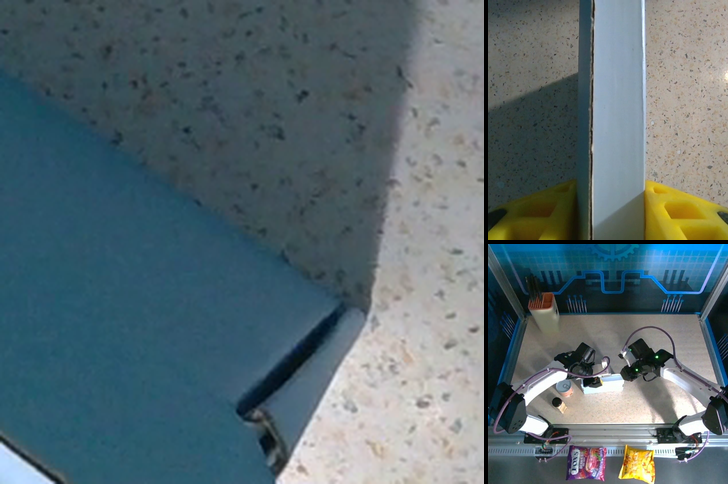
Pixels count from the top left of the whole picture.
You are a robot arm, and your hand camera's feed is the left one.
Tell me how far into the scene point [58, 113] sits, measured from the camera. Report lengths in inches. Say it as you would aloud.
nine inches
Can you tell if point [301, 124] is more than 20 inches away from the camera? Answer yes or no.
no
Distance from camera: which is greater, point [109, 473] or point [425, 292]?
point [425, 292]
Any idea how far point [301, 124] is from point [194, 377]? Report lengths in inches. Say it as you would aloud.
five inches
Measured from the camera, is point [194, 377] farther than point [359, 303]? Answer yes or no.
no
